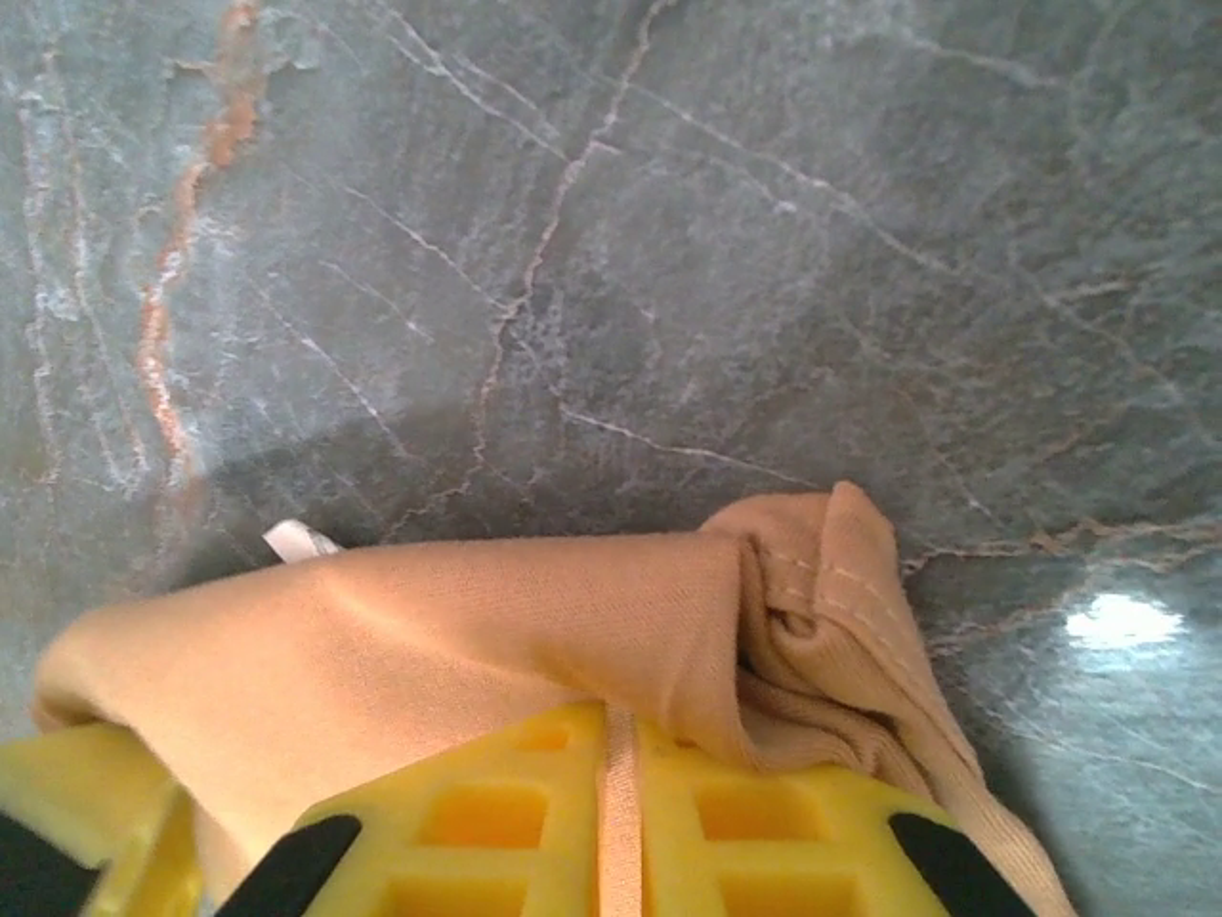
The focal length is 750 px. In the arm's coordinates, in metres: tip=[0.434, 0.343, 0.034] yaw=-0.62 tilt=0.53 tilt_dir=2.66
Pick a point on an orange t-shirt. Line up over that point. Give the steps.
Orange t-shirt: at (480, 633)
Where the gripper would land: (659, 679)
Offset right in the picture ≈ -0.018 m
Offset up in the picture ≈ 0.012 m
Picture right, in the arm's axes = (cos(yaw), sin(yaw)) = (cos(-0.62), sin(-0.62)) = (0.814, -0.581)
Picture up, in the arm's axes = (-sin(yaw), cos(yaw)) = (0.581, 0.814)
Move = offset right × picture right + offset up × picture up = -0.018 × (0.814, -0.581) + 0.012 × (0.581, 0.814) = (-0.008, 0.020) m
New position = tip + move = (0.434, 0.343) + (-0.008, 0.020) = (0.426, 0.363) m
Length of the move = √((-0.008)² + 0.020²) = 0.022 m
Lined up already (within 0.02 m)? 0.022 ≥ 0.02, so no
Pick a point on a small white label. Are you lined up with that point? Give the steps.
Small white label: at (296, 545)
Where the gripper would land: (659, 679)
Offset right in the picture ≈ -0.065 m
Offset up in the picture ≈ 0.002 m
Picture right, in the arm's axes = (cos(yaw), sin(yaw)) = (cos(-0.62), sin(-0.62)) = (0.814, -0.581)
Picture up, in the arm's axes = (-sin(yaw), cos(yaw)) = (0.581, 0.814)
Move = offset right × picture right + offset up × picture up = -0.065 × (0.814, -0.581) + 0.002 × (0.581, 0.814) = (-0.052, 0.039) m
New position = tip + move = (0.434, 0.343) + (-0.052, 0.039) = (0.382, 0.382) m
Length of the move = √((-0.052)² + 0.039²) = 0.065 m
Lined up (within 0.02 m)? 0.065 ≥ 0.02, so no
